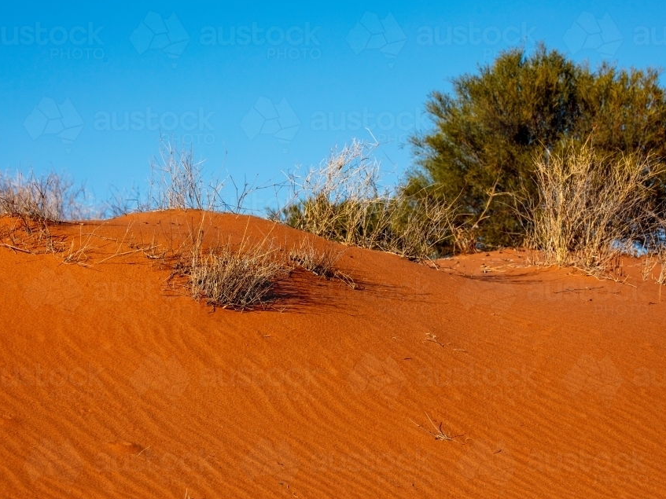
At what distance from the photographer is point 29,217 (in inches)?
317

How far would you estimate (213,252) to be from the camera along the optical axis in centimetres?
797

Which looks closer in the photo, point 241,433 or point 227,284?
point 241,433

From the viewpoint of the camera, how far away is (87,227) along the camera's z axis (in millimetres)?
8251

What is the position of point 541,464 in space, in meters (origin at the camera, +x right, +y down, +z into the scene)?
(1.55, 1.60, 6.18)

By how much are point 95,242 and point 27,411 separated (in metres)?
2.54

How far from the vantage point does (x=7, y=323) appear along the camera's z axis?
21.8 ft

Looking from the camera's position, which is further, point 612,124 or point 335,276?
point 612,124

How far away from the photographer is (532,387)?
24.2 ft

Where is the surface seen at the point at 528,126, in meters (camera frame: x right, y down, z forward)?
(4.41, -2.76, 18.75)

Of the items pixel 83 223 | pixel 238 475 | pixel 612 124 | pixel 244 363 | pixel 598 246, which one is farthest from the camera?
pixel 612 124

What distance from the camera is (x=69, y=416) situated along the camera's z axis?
18.7 ft

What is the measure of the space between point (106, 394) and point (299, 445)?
1.46 metres

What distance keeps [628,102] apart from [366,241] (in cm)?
952

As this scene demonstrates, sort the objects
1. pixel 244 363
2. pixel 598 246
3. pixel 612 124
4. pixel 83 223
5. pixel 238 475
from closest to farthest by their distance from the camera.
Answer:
pixel 238 475 < pixel 244 363 < pixel 83 223 < pixel 598 246 < pixel 612 124

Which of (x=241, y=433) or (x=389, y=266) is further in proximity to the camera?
(x=389, y=266)

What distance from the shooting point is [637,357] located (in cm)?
854

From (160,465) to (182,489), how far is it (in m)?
0.28

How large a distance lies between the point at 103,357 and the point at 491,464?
3.04 metres

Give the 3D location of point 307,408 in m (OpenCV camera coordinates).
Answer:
(-0.19, 1.22, 6.38)

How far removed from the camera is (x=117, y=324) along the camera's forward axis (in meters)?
6.85

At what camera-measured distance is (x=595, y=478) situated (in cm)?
613

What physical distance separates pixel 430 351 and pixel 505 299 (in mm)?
2495
